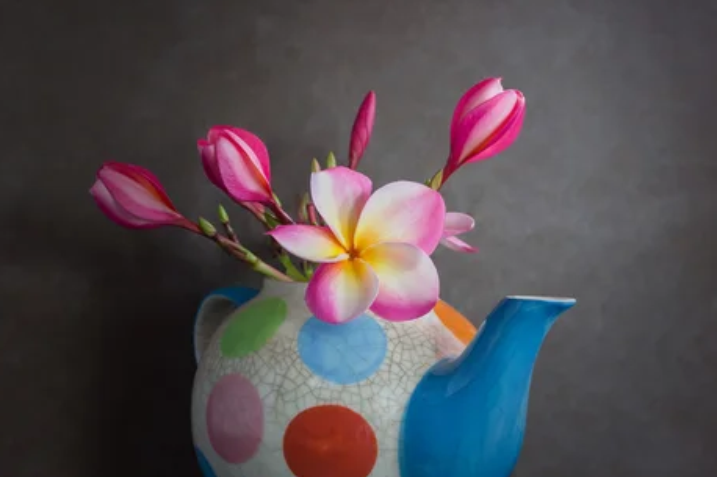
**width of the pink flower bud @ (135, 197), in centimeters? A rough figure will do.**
About 3 cm across.

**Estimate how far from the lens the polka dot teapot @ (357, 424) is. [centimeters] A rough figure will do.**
Estimated at 59 cm.

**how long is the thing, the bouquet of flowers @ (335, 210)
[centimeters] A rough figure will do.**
close to 18 cm

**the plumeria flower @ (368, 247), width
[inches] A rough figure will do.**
Close to 3 in.

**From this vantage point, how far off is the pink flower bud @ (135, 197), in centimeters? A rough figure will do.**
I'd estimate 67 cm.

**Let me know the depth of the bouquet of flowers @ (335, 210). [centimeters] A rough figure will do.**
Maybe 60 cm.

